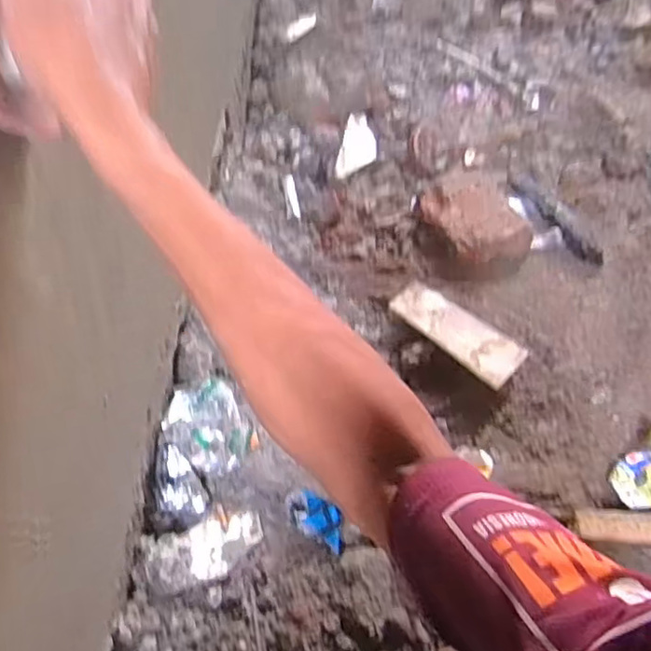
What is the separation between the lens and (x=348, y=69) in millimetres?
1160

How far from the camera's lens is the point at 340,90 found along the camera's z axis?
1129mm

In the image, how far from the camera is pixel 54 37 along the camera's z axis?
0.30m

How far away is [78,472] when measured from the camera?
0.51 metres

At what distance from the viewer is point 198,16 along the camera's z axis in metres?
0.78

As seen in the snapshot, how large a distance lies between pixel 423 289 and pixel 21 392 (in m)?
0.59

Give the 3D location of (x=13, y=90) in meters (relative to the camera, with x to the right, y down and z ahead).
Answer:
(-0.170, -0.127, 0.339)

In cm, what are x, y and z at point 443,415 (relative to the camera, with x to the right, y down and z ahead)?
(15.6, 12.1, 83.5)

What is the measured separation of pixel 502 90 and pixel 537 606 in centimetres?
104.5

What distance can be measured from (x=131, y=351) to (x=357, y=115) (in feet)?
2.15

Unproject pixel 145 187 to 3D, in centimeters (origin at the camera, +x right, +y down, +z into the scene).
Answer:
(-9.0, -6.8, 31.0)

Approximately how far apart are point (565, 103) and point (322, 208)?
459mm

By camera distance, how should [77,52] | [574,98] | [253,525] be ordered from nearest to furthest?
[77,52] < [253,525] < [574,98]

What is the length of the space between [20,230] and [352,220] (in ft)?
2.13

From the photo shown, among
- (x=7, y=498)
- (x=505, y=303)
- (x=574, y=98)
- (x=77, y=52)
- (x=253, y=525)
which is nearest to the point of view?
(x=77, y=52)

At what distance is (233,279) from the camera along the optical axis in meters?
0.32

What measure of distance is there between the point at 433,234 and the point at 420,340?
0.583 ft

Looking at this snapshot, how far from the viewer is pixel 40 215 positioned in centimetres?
40.7

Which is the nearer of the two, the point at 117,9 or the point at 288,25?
the point at 117,9

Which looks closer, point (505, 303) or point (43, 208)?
point (43, 208)

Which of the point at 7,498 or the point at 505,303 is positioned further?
the point at 505,303

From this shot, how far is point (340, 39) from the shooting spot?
119.8 cm

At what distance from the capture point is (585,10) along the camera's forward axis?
48.07 inches
